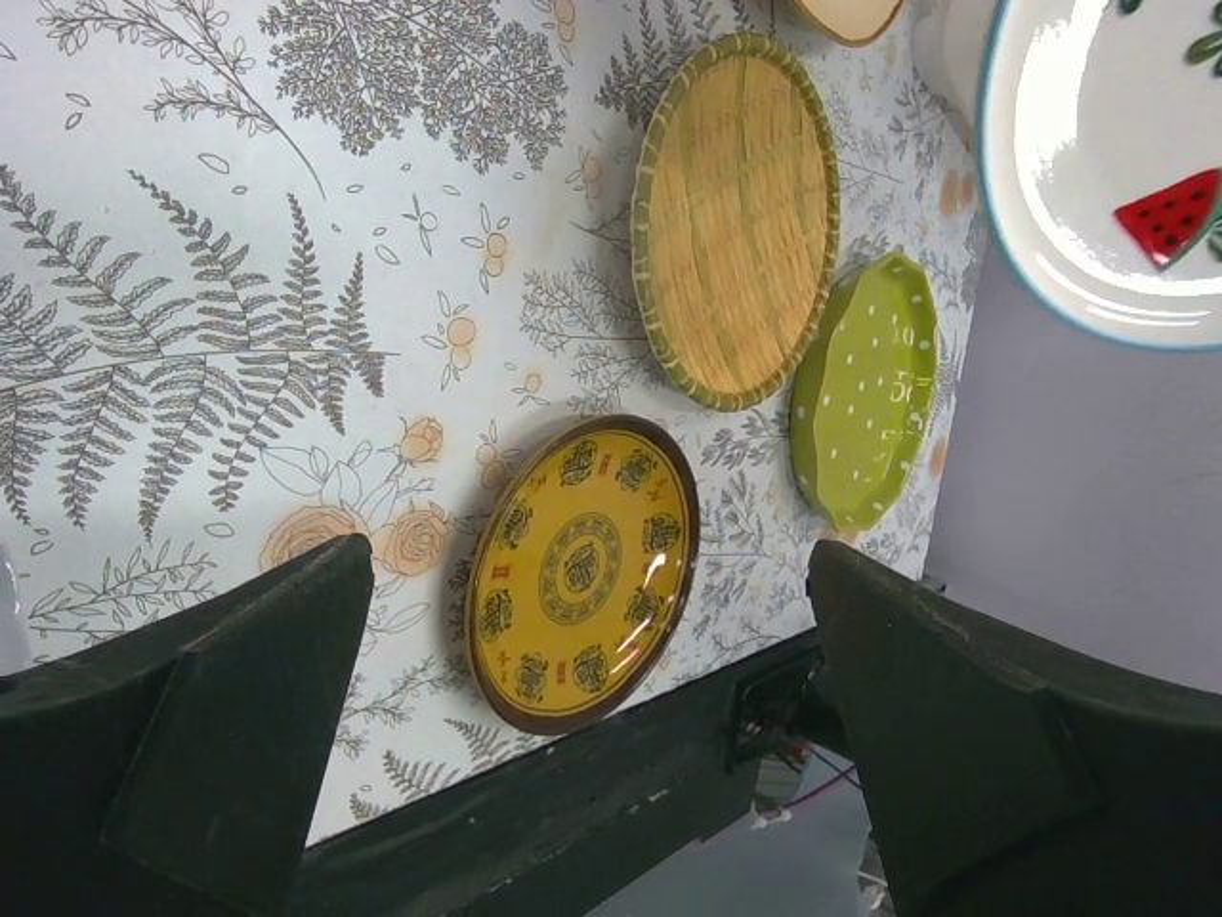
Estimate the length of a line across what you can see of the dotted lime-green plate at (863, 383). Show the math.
Physical size ≈ 18.8 cm
Opposite edges: (836, 527), (891, 254)
Size in pixels = √((891 - 836)² + (527 - 254)²) = 278 px
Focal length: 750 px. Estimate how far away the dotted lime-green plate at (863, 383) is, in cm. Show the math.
Depth = focal length · physical size / size in pixels = 750 · 18.8 / 278 = 50.7 cm
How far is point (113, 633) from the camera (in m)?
0.216
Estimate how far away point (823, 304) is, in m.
0.433
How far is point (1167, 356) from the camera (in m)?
0.635
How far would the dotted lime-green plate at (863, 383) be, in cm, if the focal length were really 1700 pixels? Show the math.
Depth = focal length · physical size / size in pixels = 1700 · 18.8 / 278 = 115.0 cm
